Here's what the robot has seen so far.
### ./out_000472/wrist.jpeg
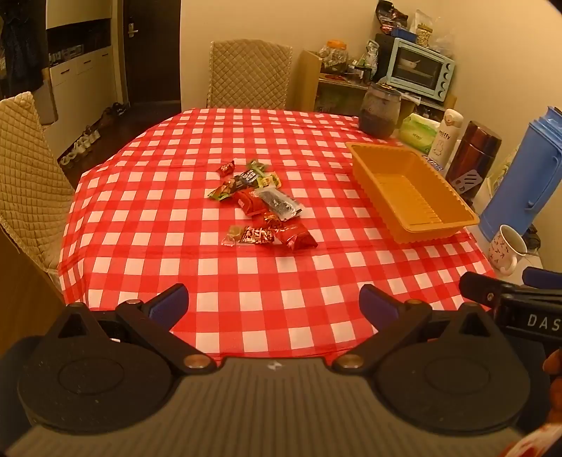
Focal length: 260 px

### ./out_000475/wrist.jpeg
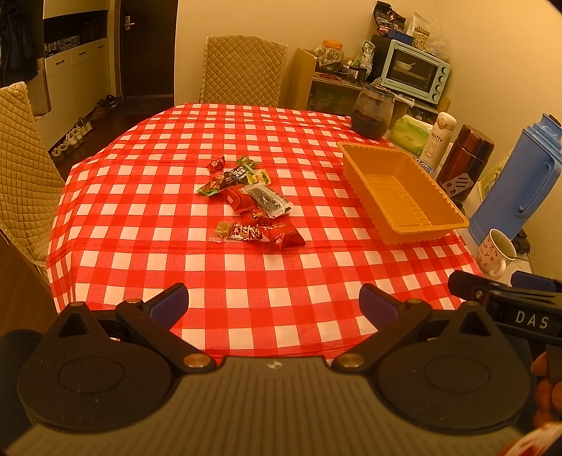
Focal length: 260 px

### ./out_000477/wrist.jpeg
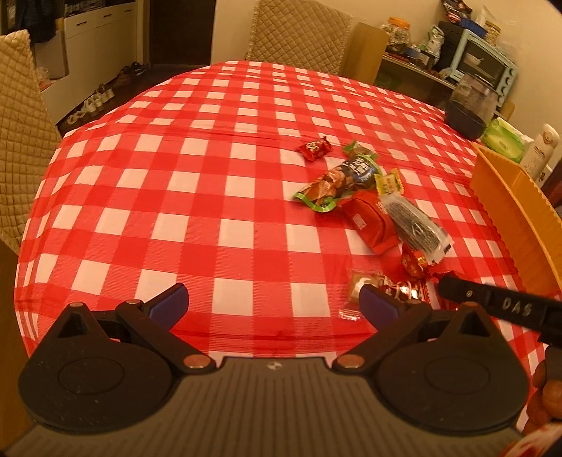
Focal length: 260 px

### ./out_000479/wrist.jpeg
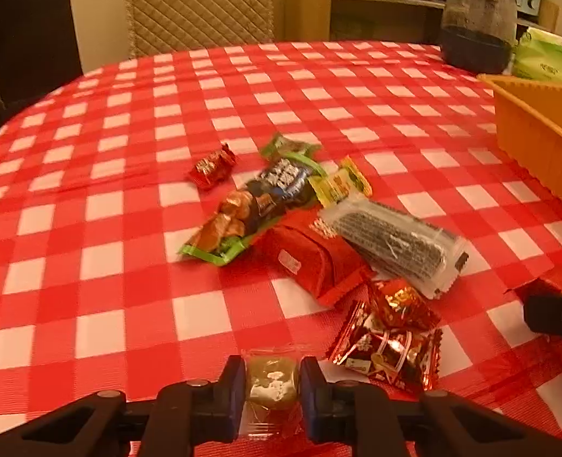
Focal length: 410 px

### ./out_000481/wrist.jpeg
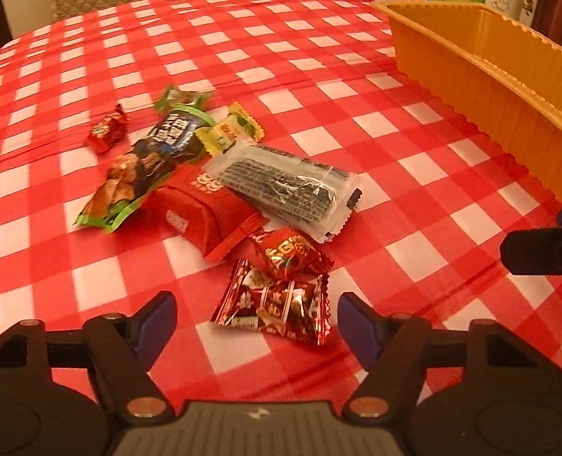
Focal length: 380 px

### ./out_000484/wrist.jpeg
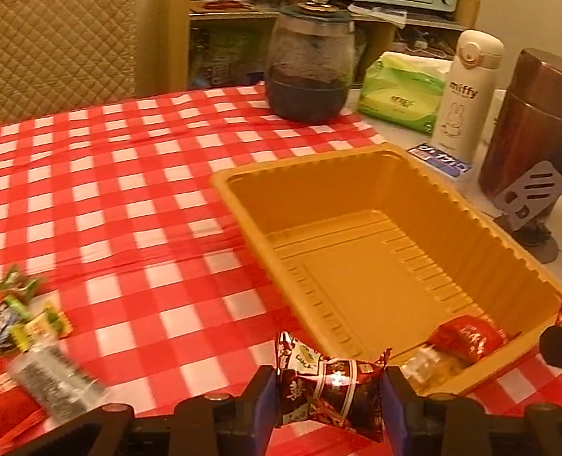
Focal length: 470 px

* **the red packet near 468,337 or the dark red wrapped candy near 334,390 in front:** the dark red wrapped candy
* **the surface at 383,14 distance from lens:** 119.6 centimetres
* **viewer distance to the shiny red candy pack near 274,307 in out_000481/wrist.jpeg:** 16.5 centimetres
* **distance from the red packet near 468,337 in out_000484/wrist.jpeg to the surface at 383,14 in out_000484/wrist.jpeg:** 111.9 centimetres
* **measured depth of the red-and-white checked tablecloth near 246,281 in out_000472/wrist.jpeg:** 33.9 centimetres
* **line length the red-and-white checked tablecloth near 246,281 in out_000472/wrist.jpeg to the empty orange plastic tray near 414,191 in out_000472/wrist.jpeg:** 44.5 centimetres
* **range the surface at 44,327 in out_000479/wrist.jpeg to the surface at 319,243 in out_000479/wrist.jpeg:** 15.6 centimetres
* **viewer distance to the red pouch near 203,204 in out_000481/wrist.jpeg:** 19.0 centimetres
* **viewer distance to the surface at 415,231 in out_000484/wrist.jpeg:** 45.8 centimetres
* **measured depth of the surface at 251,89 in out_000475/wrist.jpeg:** 125.8 centimetres
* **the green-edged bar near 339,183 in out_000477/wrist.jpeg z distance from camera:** 23.7 centimetres
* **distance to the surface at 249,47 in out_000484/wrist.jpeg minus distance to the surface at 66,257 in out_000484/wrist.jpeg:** 106.2 centimetres
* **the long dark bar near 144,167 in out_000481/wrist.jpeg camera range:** 21.0 centimetres
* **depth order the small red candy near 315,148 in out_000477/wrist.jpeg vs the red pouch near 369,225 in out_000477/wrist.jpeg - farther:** the small red candy
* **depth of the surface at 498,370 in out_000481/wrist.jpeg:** 6.8 centimetres
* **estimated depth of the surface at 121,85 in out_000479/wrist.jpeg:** 47.4 centimetres
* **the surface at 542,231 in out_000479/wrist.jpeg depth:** 26.1 centimetres
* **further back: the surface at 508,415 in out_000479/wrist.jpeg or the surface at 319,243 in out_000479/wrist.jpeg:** the surface at 319,243 in out_000479/wrist.jpeg
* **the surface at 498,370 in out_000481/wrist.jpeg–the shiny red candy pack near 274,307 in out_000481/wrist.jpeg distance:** 10.9 centimetres
